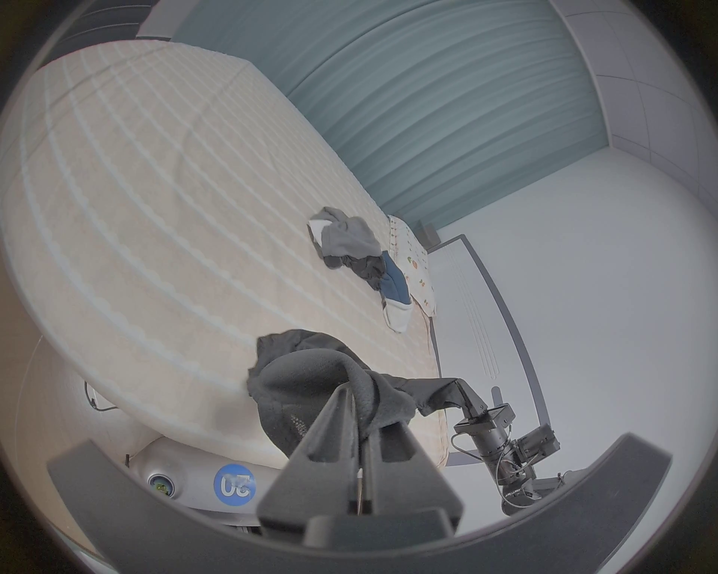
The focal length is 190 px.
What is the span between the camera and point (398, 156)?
4.428 feet

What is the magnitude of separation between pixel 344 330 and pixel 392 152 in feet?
4.831

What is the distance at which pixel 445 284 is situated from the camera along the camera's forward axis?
4.049 feet

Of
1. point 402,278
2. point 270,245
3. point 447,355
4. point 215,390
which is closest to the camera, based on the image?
point 215,390

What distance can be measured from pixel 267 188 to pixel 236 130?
0.234m

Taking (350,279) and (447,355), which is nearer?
(350,279)

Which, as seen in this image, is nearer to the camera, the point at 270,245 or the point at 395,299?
the point at 270,245

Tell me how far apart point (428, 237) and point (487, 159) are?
86.3 centimetres

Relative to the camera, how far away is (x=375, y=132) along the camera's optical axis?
123.2 cm

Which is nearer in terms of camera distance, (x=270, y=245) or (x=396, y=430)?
(x=396, y=430)

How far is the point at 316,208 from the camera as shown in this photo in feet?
2.019

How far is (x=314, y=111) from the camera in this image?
45.15 inches

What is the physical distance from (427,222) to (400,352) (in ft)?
4.871

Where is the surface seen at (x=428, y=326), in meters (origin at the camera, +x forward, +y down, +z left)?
(1.062, 0.233, -0.407)

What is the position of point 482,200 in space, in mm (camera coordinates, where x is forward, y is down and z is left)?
(1496, -789, -1141)

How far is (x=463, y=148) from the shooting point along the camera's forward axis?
1.220m

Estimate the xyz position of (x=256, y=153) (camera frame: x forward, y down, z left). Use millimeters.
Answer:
(458, -391, 298)

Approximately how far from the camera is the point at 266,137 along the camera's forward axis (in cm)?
52.6

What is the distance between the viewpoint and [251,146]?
451 mm

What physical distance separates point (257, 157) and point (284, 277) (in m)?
0.380

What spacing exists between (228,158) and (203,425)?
540mm

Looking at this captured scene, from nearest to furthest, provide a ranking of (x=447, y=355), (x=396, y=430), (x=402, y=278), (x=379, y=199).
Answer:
(x=396, y=430)
(x=402, y=278)
(x=447, y=355)
(x=379, y=199)

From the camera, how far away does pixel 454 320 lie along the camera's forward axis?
1.027m
